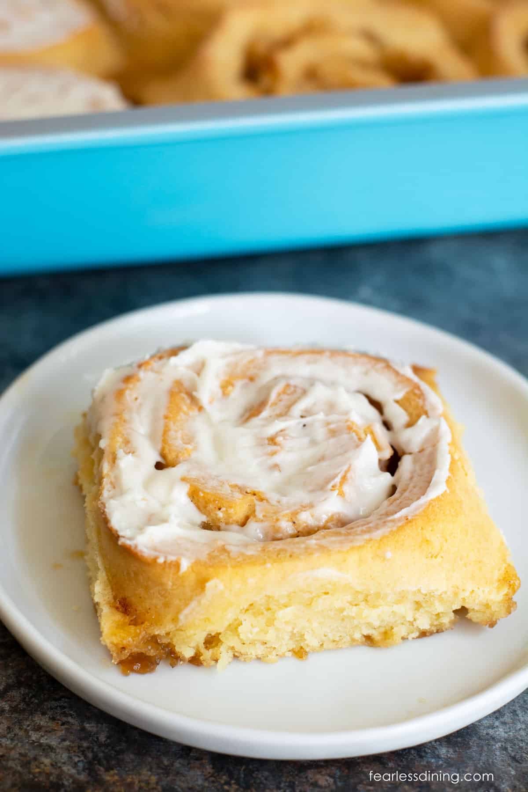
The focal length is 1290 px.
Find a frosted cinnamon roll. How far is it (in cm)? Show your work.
Pixel: (278, 506)
Edges: (82, 487), (493, 525)
Size in pixels = √((493 − 82)² + (525 − 487)²) = 413 px
Physical size ≈ 8.5 cm
Distance = focal length × physical size / size in pixels = 1290 × 8.5 / 413 = 26.5 cm
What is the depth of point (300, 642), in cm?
26.2
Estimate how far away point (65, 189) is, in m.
0.353
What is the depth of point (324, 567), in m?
0.252
